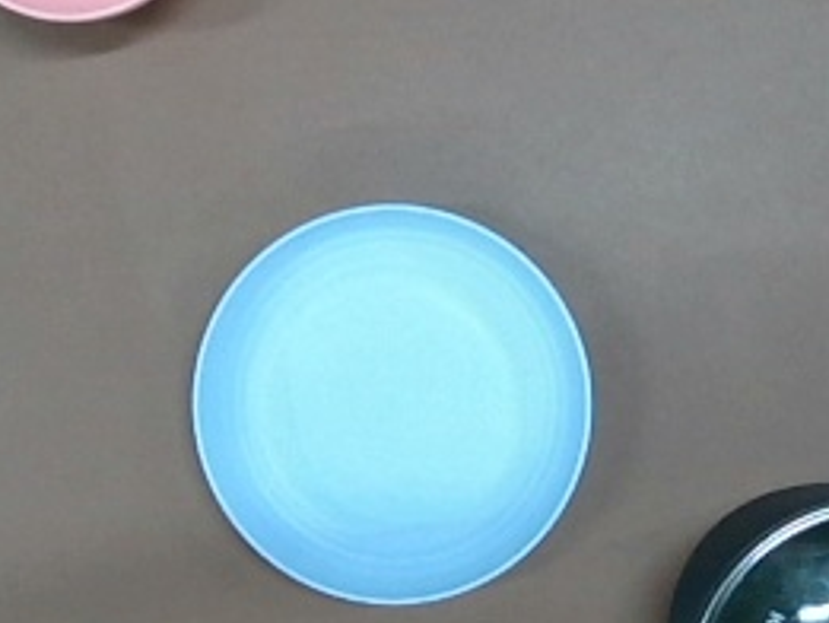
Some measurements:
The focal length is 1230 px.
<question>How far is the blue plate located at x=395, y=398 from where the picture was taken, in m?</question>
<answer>Around 0.635 m</answer>
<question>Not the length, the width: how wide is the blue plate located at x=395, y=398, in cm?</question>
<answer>Around 19.8 cm</answer>
